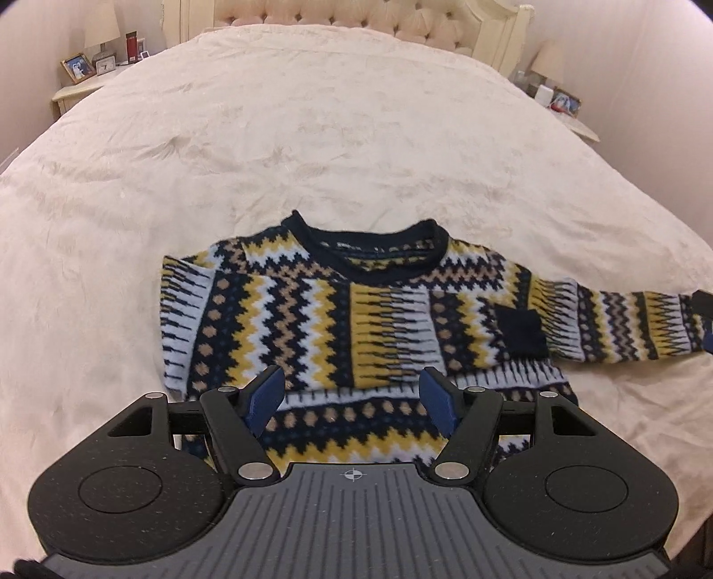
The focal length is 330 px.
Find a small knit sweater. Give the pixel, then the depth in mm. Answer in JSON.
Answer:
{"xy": [357, 321], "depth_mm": 332}

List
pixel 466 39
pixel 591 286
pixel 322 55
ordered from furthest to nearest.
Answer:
pixel 466 39 → pixel 322 55 → pixel 591 286

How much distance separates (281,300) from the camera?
1.080 feet

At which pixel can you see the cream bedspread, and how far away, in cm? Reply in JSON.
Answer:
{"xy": [312, 134], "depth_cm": 55.6}

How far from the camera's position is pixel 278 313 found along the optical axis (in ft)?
1.05

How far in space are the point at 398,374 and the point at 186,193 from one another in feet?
1.19

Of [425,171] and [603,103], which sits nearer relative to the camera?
[425,171]

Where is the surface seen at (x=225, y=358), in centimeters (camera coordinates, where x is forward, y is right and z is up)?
(28.5, -11.7, -5.4)

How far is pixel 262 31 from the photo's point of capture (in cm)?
96.3

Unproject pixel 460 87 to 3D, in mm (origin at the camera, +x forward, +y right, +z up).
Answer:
(952, 377, 746)

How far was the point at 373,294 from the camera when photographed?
1.156ft

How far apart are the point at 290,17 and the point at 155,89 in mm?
910

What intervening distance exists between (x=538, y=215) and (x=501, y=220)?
0.325ft

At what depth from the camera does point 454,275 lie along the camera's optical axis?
39.7 centimetres

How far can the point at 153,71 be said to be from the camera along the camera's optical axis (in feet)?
2.38

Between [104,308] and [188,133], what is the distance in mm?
388

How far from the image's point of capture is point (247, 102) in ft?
2.03

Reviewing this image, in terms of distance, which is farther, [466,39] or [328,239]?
[466,39]

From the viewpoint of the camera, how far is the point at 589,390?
32.5 centimetres

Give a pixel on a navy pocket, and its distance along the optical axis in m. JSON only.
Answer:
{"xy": [522, 332], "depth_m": 0.349}
